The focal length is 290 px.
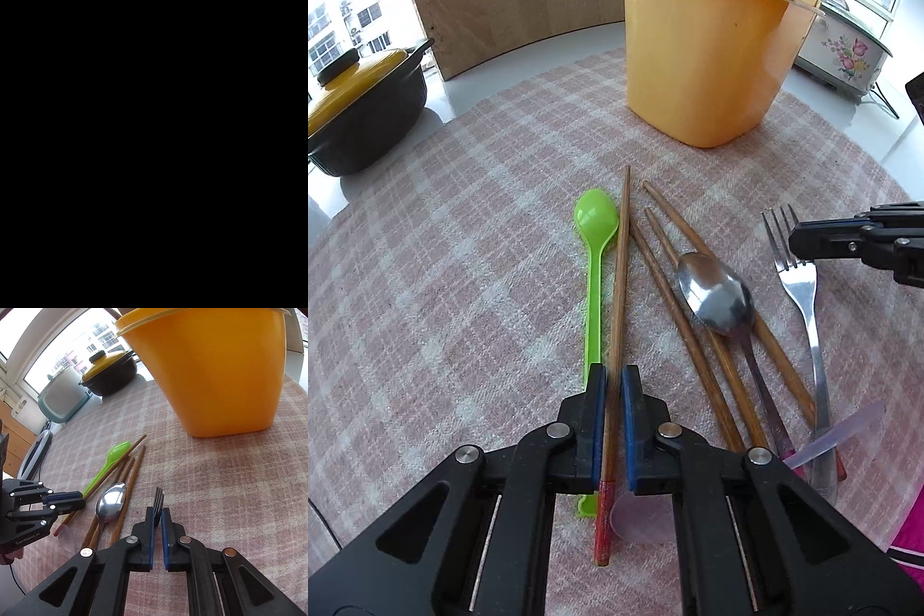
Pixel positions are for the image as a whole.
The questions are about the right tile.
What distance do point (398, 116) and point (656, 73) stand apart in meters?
0.238

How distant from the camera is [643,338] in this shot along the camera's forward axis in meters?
0.140

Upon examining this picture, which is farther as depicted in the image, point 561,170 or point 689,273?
point 561,170

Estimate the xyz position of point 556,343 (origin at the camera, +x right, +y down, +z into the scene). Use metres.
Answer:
(-0.028, 0.017, 0.137)

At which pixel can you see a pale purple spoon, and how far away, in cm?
(843,434), 11.7 cm

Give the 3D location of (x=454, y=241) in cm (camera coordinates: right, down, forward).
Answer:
(-9.7, -3.9, 15.4)

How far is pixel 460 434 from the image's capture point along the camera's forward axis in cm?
12.0

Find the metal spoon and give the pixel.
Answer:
[715, 294]

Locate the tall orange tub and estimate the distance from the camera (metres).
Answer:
(710, 71), 0.122 metres

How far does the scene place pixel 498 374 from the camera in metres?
0.131

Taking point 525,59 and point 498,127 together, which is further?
point 525,59

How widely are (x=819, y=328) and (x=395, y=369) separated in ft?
0.809

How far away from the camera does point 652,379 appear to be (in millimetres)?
133

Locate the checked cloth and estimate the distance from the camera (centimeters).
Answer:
(421, 285), 14.4 centimeters

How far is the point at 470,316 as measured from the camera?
14.0 cm

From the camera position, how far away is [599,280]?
147mm

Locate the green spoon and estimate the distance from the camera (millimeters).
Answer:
(595,266), 149 millimeters

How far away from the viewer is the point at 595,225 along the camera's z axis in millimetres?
151

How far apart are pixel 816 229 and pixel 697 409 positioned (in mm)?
113

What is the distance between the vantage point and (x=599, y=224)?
0.496 feet

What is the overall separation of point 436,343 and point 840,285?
250 millimetres

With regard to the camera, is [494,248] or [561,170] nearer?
[494,248]
